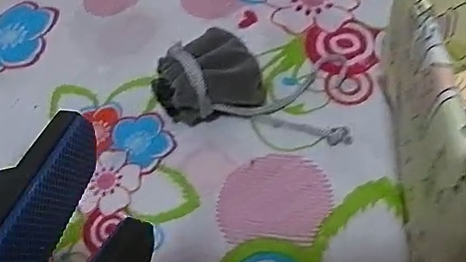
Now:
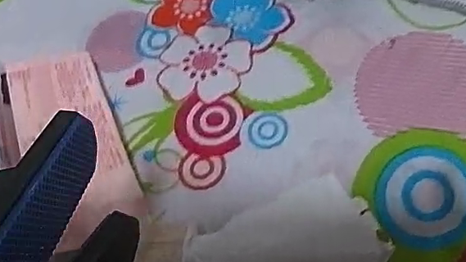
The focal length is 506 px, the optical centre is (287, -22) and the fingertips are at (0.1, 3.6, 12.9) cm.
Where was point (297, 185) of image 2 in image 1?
out of view
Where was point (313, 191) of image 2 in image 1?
out of view
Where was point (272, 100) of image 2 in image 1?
[154, 214]
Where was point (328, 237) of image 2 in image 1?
out of view
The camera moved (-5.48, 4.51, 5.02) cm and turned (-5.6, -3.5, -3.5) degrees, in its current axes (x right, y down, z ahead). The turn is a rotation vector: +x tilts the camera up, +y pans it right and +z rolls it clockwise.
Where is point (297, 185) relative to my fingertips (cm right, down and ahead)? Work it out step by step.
In image 1: out of view, so can't triangulate
Depth by eye ~ 15.1 cm
Right of the camera ~ 0.3 cm
Down from the camera ~ 6.6 cm
From the fingertips = (right, down, depth) - fingertips = (0.3, 6.6, 15.1) - (0.1, 3.6, 12.9) = (0.2, 3.0, 2.2) cm
Between the fingers? no
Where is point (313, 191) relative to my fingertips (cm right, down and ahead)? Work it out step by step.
In image 1: out of view, so can't triangulate
Depth by eye ~ 14.8 cm
Right of the camera ~ 0.8 cm
Down from the camera ~ 6.6 cm
From the fingertips = (right, down, depth) - fingertips = (0.8, 6.6, 14.8) - (0.1, 3.6, 12.9) = (0.7, 3.0, 1.9) cm
Between the fingers? no
